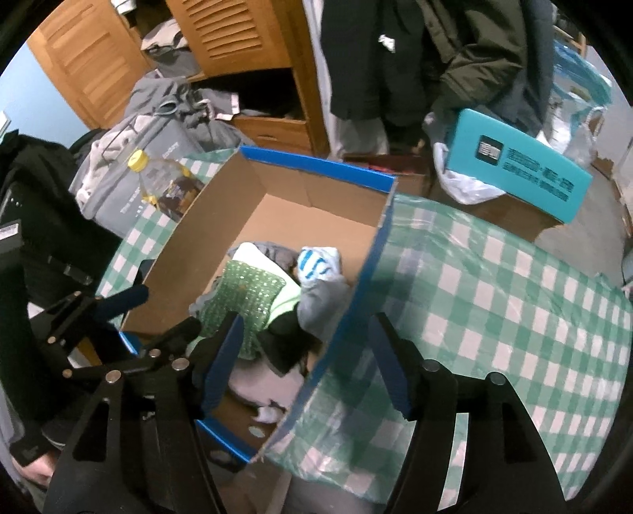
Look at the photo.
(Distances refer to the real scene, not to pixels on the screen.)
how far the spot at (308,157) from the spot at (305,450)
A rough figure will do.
14 in
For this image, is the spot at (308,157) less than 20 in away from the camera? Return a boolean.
true
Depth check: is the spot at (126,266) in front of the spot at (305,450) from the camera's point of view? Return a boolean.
false
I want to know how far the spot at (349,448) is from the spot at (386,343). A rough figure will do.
9 in
